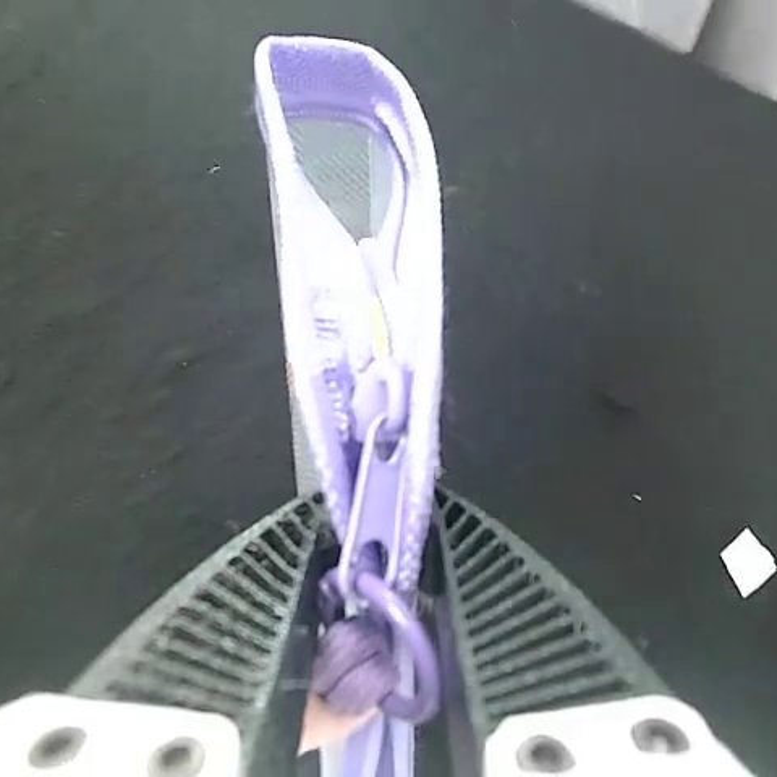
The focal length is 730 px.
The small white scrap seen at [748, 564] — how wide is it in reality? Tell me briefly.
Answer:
Around 2.5 cm across.
